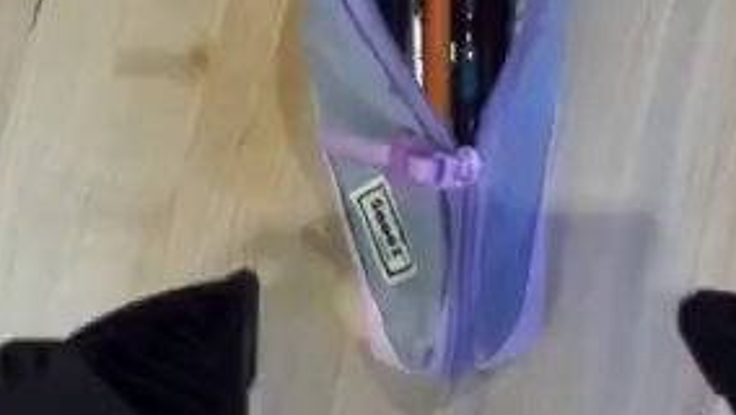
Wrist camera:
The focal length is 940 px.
Query: Quick sanity check: the surface at <535, 403> more than 23 centimetres out from the camera? Yes or no?
Result: yes
Query: Distance of the surface at <529, 9> from the lens? [centimeters]
Result: 34.8 centimetres from the camera.
Query: Is distance camera to the surface at <351, 413> smaller than 100 centimetres? Yes or no?
Result: yes
Query: Distance between the surface at <535, 403> and the surface at <314, 198> please
[centimeters]
Result: Looks like 13.0 centimetres.
